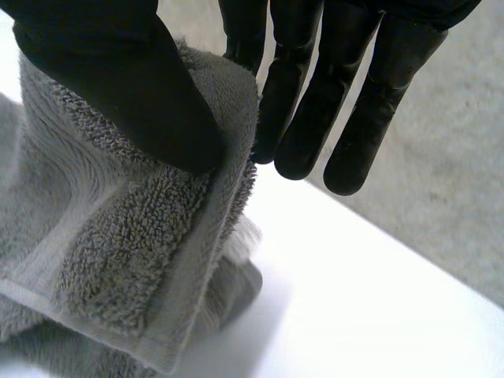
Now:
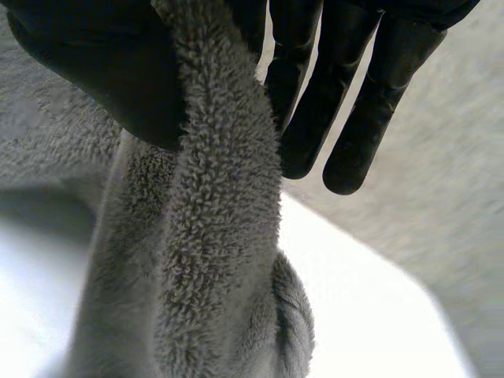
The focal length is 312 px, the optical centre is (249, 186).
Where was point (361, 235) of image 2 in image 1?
[431, 252]
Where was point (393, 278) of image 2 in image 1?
[473, 305]
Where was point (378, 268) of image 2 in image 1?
[454, 292]
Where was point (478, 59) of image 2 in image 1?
out of view
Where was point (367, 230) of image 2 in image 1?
[439, 247]
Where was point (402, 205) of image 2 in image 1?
[484, 221]
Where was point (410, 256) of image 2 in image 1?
[494, 280]
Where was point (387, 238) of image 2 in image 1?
[465, 257]
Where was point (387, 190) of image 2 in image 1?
[466, 203]
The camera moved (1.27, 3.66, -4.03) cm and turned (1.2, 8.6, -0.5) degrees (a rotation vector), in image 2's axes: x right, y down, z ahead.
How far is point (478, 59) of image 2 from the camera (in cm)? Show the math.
In image 1: out of view, so can't triangulate
Depth by eye ~ 54.0 cm
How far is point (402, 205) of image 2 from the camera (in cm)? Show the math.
In image 1: (484, 221)
Lens distortion: small
Without the rotation = (484, 221) rotated by (-1.2, -8.6, 0.5) degrees = (418, 226)
Parallax in y = 226 - 205 = 21 px
Pixels from centre = 226 - 186 = 40 px
Depth = (focal length * move down - pixels from centre * move ahead) / parallax = (312 * 3.66 - 40 * (-4.03)) / 21 = (1141.92 - (-161.2)) / 21 = 1303.12 / 21 = 62.1 cm
